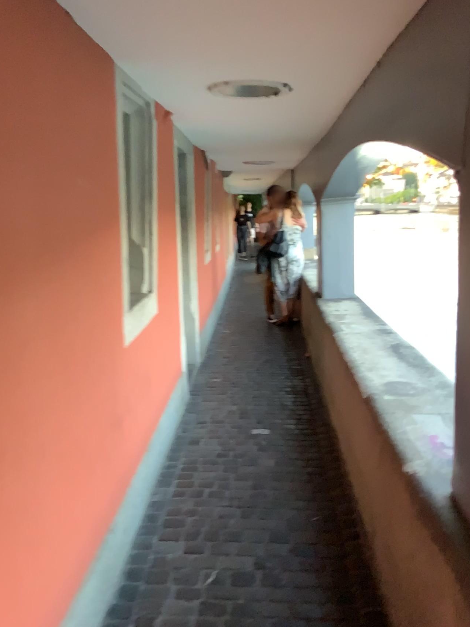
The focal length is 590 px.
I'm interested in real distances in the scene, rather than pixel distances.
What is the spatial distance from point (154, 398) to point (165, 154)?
1.44 metres

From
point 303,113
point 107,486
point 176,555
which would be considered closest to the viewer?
point 107,486

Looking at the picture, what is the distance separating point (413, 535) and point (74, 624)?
106 centimetres

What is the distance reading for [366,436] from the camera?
250 cm

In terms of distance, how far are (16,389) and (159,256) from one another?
2170 mm

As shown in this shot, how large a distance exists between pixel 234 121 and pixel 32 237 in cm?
257

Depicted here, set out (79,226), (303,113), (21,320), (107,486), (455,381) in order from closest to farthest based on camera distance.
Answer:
1. (21,320)
2. (455,381)
3. (79,226)
4. (107,486)
5. (303,113)

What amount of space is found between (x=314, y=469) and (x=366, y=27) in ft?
7.00

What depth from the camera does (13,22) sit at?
137cm

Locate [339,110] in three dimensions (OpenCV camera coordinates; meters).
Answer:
(0.58, -1.13, 3.27)

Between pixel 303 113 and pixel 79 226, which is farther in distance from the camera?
pixel 303 113

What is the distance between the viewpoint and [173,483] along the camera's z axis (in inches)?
118

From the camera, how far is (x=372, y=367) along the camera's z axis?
283cm

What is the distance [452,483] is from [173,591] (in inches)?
44.8

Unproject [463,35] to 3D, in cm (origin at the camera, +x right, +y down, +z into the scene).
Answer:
(53, -64, 136)

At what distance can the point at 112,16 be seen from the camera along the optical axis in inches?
68.7

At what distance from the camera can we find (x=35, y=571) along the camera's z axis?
4.86 feet

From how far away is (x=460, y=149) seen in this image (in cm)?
143

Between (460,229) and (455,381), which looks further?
(455,381)

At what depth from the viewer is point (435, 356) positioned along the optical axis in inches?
99.4

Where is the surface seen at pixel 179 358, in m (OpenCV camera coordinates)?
(-0.40, 0.33, 4.19)

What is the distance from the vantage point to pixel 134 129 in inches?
109

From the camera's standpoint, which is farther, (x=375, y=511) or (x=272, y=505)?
(x=272, y=505)
